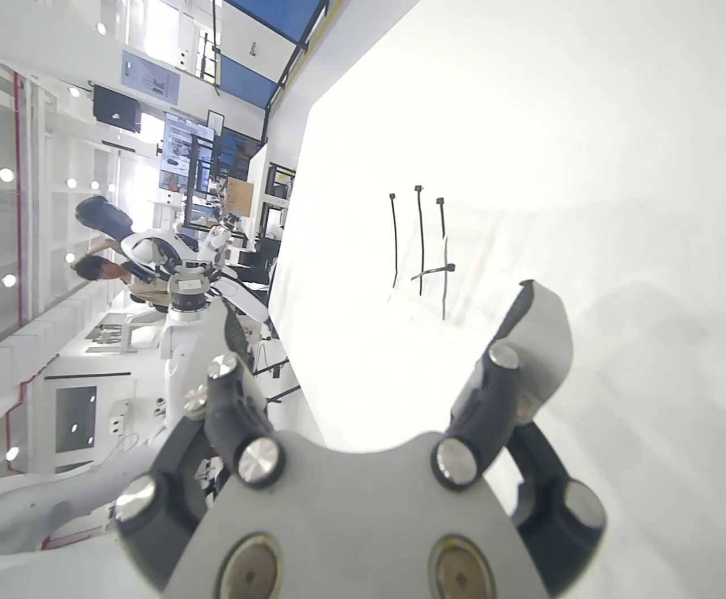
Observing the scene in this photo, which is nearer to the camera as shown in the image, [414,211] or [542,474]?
[542,474]

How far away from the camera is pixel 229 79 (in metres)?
3.889

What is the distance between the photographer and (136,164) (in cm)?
401.3

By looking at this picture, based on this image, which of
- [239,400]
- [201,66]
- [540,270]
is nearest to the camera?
[239,400]

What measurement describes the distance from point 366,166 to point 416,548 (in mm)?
400

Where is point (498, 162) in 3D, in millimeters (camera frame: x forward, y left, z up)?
(195, -90, 91)

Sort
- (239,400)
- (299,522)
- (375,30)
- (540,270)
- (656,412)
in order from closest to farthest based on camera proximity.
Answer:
(299,522) → (239,400) → (656,412) → (540,270) → (375,30)

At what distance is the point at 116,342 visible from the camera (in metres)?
4.291

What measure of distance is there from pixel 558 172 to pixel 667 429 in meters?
0.143

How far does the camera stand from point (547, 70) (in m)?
0.171

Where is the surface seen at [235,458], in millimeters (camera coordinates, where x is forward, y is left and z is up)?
(61, 36, -43)

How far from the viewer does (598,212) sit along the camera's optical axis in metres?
0.140

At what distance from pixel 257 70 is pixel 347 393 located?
16.313ft

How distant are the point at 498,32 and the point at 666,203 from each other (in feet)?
0.627

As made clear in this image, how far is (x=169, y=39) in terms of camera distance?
379.7 centimetres

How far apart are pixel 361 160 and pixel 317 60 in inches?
130.68

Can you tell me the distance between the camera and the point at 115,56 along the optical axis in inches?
140.68

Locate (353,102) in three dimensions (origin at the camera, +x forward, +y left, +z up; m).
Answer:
(0.443, 0.050, 0.314)

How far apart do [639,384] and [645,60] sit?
0.536 feet

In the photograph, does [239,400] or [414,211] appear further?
[414,211]

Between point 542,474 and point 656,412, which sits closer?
point 542,474

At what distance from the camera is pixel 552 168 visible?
16.2 centimetres

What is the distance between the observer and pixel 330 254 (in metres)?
0.458
